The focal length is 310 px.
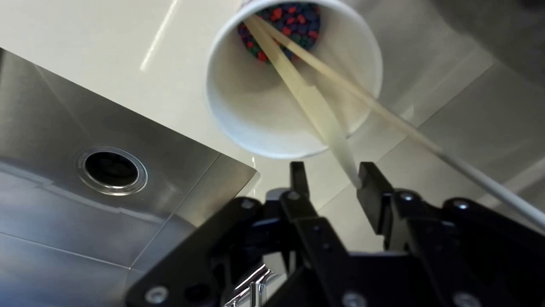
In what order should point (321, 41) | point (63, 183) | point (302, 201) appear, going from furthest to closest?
point (63, 183), point (321, 41), point (302, 201)

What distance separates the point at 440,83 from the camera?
0.284m

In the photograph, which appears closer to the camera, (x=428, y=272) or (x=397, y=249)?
(x=428, y=272)

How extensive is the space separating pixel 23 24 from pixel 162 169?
349 millimetres

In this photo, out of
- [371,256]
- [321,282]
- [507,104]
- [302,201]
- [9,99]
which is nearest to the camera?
[321,282]

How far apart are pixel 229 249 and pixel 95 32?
224mm

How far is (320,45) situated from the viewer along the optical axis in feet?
0.728

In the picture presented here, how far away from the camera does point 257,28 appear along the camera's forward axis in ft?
0.684

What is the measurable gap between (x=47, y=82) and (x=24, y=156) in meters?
0.176

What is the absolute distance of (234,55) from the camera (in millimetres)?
218

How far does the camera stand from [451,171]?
0.268 metres

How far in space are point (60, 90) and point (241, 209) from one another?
0.448 metres

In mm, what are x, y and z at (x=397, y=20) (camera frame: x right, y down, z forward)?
(97, -106, 246)

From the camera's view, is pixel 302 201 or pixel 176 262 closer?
pixel 176 262

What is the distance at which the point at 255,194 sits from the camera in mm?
367

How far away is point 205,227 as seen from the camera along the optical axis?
0.346 feet

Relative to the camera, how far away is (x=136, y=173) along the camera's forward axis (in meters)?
0.571

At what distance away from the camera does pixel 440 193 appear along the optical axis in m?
0.272

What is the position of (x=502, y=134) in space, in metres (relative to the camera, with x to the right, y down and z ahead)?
(0.178, -0.016, 0.243)

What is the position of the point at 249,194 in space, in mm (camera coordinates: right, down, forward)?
(-29, 47, 368)

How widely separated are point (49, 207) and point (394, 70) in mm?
667

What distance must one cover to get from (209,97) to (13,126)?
49.8 cm

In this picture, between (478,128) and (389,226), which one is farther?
(478,128)
